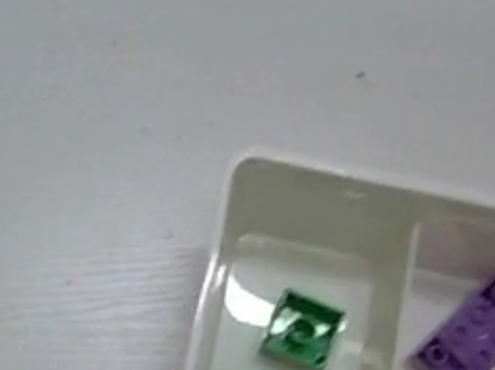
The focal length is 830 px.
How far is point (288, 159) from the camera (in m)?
0.351
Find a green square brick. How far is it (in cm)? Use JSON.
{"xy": [303, 326], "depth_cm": 41.3}
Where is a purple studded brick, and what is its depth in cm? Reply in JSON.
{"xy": [487, 326], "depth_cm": 41.3}
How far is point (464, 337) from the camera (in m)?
0.411
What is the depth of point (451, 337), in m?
0.408
